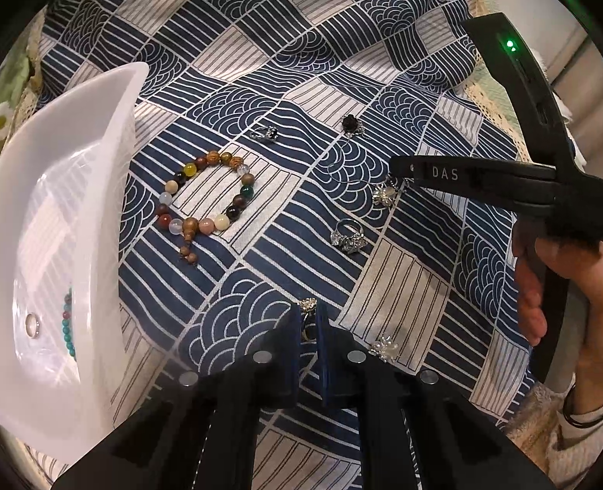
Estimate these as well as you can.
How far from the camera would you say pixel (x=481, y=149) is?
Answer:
About 237 mm.
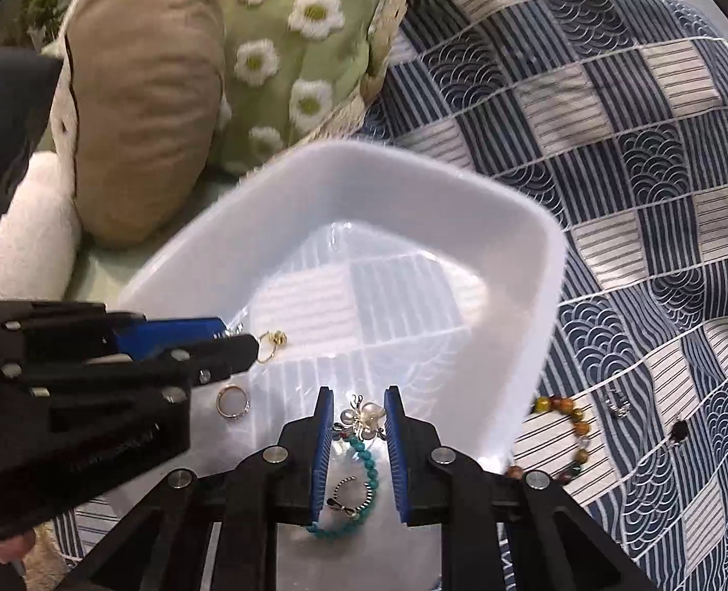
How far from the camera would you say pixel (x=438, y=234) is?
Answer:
About 237 mm.
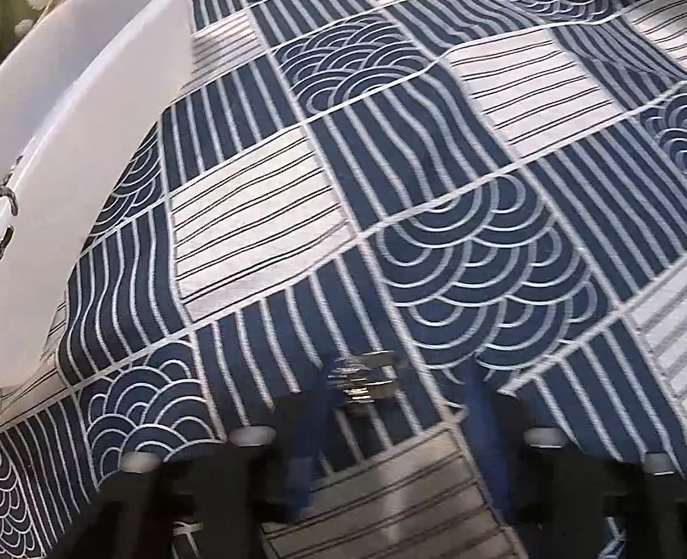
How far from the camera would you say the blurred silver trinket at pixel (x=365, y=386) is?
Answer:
About 126 mm.
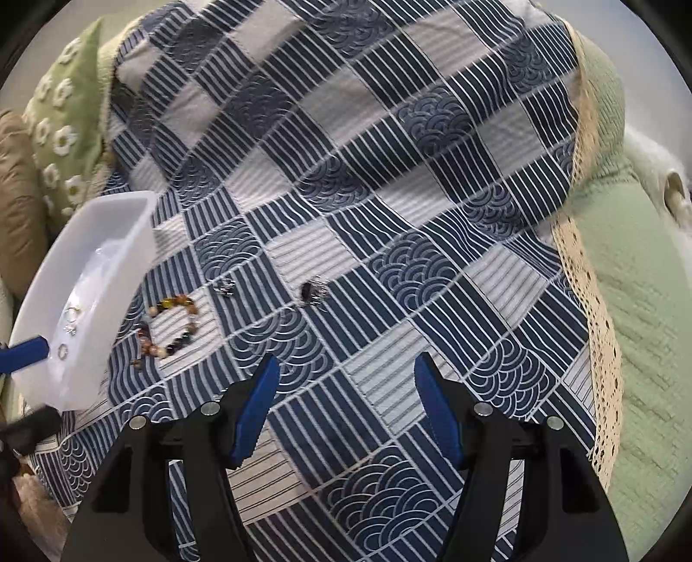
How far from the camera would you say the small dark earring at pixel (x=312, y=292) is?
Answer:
About 235 mm.
